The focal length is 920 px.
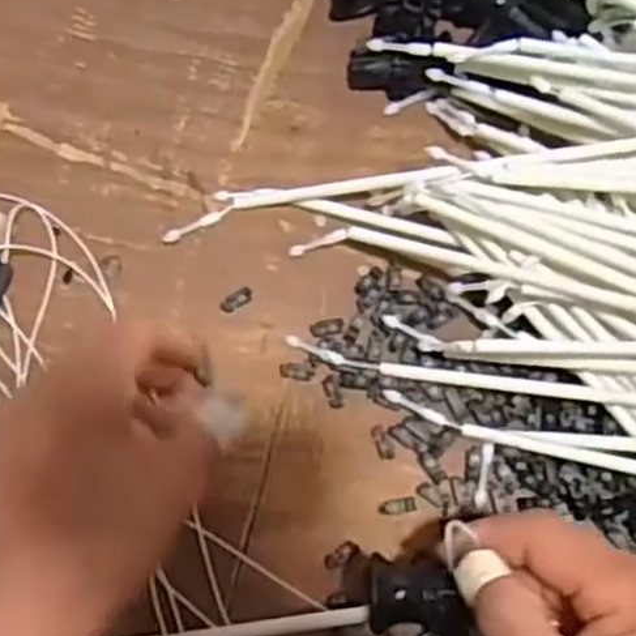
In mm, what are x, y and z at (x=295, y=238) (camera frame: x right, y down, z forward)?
(-10, -37, 427)

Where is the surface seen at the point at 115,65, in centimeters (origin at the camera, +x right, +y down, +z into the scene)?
(-9.9, -12.3, 43.8)

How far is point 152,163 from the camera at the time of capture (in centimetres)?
42.9

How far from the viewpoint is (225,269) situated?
42.3 centimetres

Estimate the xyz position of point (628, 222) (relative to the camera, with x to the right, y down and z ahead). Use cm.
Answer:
(13.2, -4.1, 40.0)

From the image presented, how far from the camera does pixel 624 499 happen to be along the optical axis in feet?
1.324

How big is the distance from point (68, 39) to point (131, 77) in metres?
0.038

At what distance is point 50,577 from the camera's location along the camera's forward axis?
29.5 centimetres

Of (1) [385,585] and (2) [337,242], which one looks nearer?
(1) [385,585]

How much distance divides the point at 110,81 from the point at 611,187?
23.6 cm

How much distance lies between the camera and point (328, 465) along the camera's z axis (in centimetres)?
40.3

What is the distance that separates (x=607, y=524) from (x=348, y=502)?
0.110 meters

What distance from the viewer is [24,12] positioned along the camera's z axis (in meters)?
0.440

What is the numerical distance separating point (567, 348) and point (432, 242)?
7.3cm

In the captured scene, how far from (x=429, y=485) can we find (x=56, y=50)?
271mm

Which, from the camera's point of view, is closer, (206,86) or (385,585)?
(385,585)

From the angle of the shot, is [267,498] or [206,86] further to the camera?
[206,86]

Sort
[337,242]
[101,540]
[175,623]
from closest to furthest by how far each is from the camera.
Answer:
[101,540] < [175,623] < [337,242]

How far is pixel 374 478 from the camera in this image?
40.3cm

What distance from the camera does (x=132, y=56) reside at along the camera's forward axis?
441 mm

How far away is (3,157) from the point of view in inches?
16.72

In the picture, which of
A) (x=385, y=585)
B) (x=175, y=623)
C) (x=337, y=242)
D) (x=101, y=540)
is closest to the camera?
(x=101, y=540)

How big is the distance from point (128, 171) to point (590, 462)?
244mm
